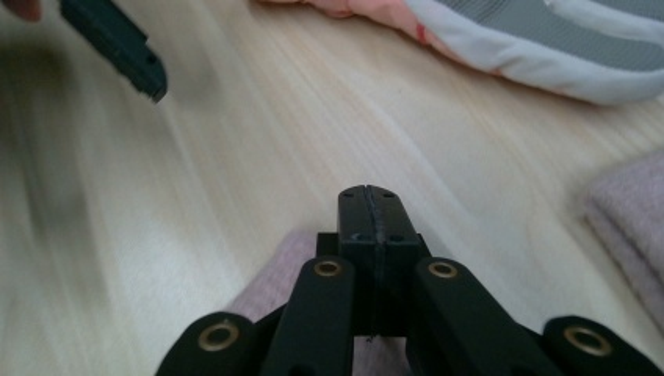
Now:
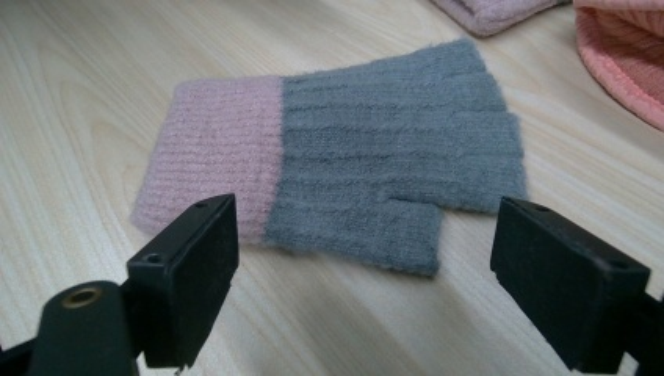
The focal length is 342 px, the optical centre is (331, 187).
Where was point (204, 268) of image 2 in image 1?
on the gripper
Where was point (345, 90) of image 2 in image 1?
out of view
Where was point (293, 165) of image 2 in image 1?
out of view
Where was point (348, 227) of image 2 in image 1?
out of view
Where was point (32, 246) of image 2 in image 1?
out of view
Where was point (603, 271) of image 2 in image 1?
on the gripper
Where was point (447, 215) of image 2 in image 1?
out of view
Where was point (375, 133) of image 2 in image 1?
out of view
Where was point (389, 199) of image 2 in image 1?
out of view
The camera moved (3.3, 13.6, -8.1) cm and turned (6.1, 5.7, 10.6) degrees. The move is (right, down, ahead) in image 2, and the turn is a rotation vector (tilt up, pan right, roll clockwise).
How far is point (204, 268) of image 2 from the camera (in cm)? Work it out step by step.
In image 1: it moves with the camera, so can't triangulate
Depth ~ 7.4 cm
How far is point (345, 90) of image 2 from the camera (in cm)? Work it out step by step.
In image 1: out of view, so can't triangulate
Depth ~ 15.4 cm
